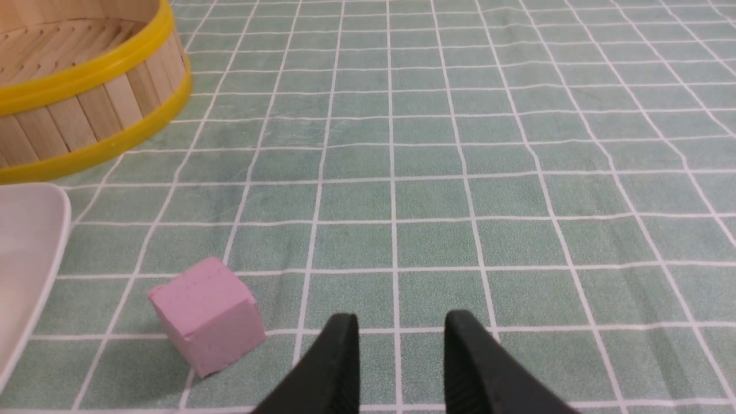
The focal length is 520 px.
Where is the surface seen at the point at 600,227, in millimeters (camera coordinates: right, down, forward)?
(128, 7, 303)

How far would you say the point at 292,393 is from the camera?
0.083m

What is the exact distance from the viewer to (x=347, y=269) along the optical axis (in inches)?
11.30

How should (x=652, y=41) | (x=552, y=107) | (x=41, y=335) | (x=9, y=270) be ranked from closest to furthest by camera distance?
(x=41, y=335), (x=9, y=270), (x=552, y=107), (x=652, y=41)

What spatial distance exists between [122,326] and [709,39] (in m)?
0.524

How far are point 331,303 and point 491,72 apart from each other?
0.272 metres

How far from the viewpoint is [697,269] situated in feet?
0.910

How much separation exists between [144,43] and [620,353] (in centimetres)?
35.2

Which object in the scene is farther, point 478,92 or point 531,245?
point 478,92

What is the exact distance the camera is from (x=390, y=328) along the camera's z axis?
0.847ft

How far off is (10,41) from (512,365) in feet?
1.770

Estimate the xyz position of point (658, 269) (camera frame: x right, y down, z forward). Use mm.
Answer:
(148, 28, 279)

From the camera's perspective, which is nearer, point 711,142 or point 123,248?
point 123,248

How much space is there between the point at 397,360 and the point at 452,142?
7.10 inches

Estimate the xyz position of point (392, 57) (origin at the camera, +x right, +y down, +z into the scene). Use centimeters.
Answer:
(1.2, -14.4, 47.4)

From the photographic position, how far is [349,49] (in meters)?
0.489

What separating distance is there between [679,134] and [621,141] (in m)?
0.043

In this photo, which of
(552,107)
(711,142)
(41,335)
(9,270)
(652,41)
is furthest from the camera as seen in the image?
(652,41)

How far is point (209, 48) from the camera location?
1.643 feet

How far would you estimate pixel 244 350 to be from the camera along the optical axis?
24.7 centimetres

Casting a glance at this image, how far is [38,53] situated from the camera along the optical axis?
0.440 metres

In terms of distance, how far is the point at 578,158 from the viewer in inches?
13.86
